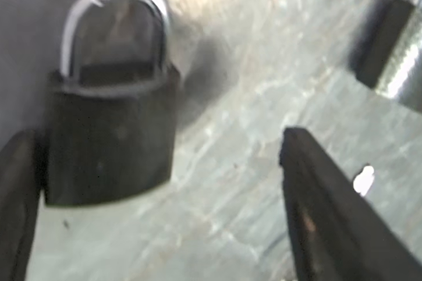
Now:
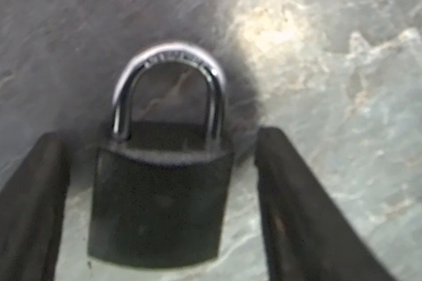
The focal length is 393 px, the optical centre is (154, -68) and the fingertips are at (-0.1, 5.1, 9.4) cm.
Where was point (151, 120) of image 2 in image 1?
[99, 65]
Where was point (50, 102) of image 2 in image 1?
out of view
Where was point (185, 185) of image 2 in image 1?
[140, 113]
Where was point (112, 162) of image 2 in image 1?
[66, 104]
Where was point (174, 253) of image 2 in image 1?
[135, 180]
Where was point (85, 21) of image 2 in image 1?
out of view
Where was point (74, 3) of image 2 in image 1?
out of view
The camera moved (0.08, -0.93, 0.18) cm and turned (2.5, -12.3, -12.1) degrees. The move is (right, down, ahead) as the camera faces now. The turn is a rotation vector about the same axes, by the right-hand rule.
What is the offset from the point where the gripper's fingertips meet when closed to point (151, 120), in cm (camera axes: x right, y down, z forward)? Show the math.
Same point in image 1: (99, 65)
Lens distortion: small
With the camera's turn undone = (99, 65) rotated by (-2.5, 12.3, 12.1) degrees = (154, 77)
Shift in y = 77 - 120 = -43 px
Pixels from centre = 77 - (-68) = 145 px
Depth = (focal length * move down - pixels from centre * move ahead) / shift = (393 * (-0.93) - 145 * 0.18) / (-43) = (-365.49 - 26.1) / (-43) = -391.59 / (-43) = 9.1 cm
Right of the camera: about -0.1 cm
Down from the camera: about 4.1 cm
From the fingertips = (right, down, depth) - fingertips = (-0.1, 4.1, 9.1) - (-0.1, 5.1, 9.4) = (0.0, -1.0, -0.3) cm
Between the fingers? maybe
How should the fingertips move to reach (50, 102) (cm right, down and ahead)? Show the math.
Same point in image 1: out of view, so can't triangulate
Depth by eye: about 9.6 cm
Right of the camera: about -2.5 cm
Down from the camera: about 3.9 cm
From the fingertips = (right, down, depth) - fingertips = (-2.5, 3.9, 9.6) - (-0.1, 5.1, 9.4) = (-2.4, -1.2, 0.2) cm
Between the fingers? maybe
